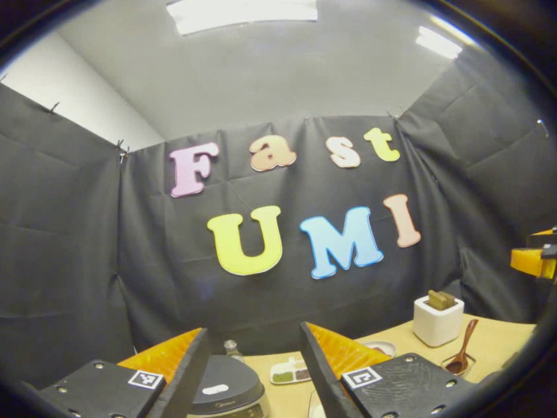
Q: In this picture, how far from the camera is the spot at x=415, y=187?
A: 112.6 centimeters.
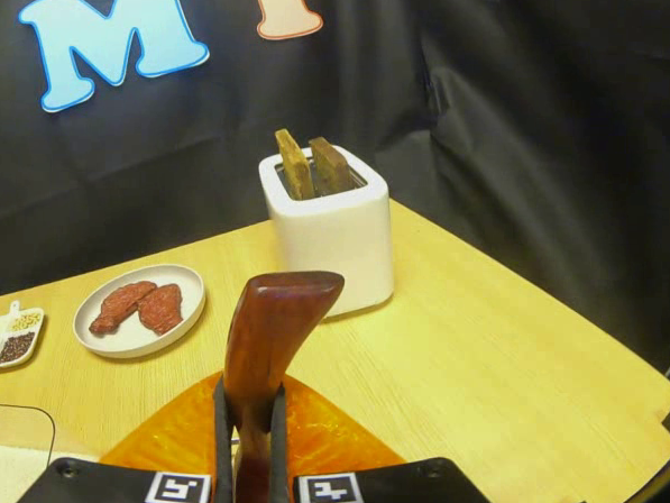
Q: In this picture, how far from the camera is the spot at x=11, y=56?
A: 39.1 centimeters.
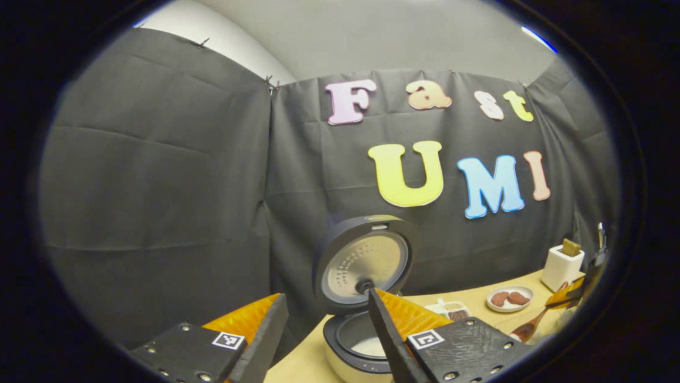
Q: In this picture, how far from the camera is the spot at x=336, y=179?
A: 93.2 centimeters.
